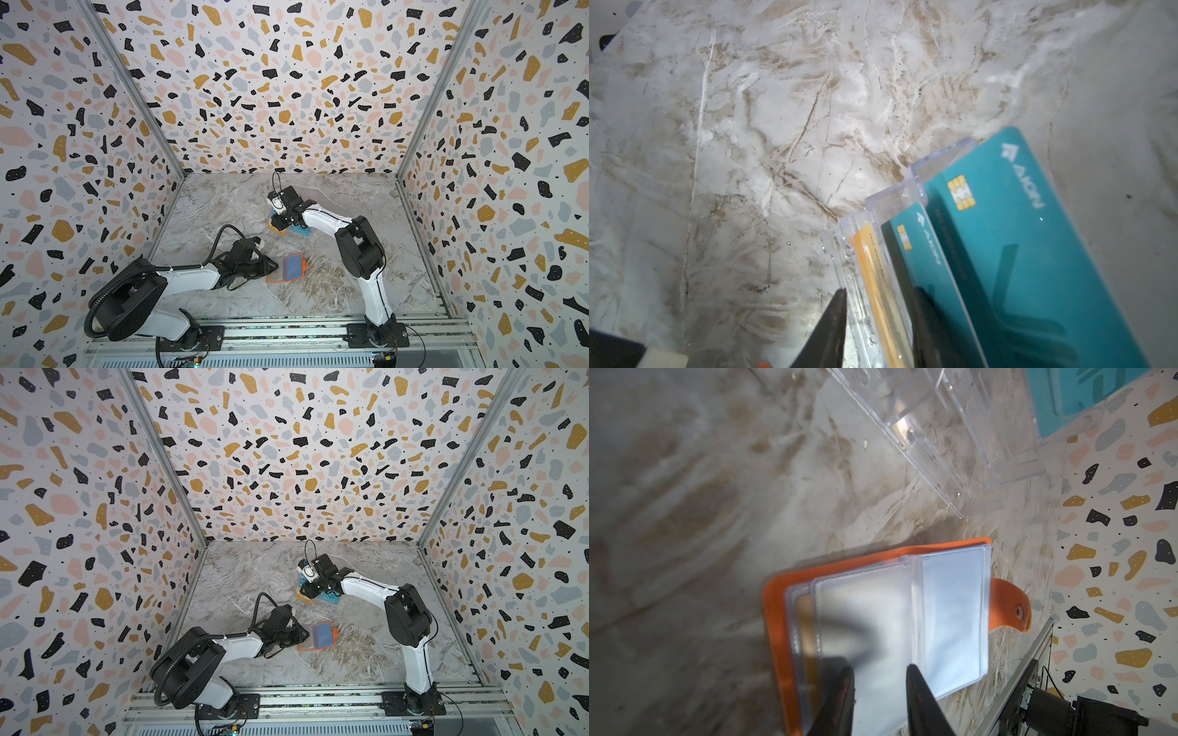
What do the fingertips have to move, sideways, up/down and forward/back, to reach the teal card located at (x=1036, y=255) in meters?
0.044 right, 0.045 up, 0.020 back
